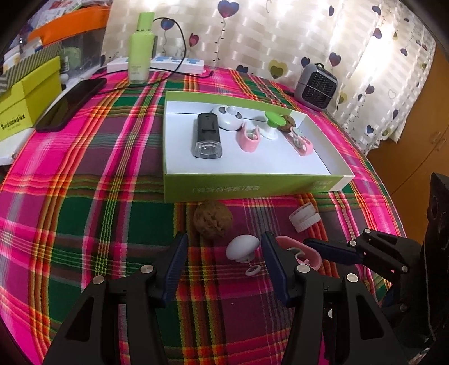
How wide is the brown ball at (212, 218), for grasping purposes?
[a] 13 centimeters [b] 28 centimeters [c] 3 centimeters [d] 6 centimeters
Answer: c
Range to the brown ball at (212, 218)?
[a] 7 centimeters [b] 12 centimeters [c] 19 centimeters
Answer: b
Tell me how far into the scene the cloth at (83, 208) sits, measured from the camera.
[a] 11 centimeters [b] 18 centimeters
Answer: a
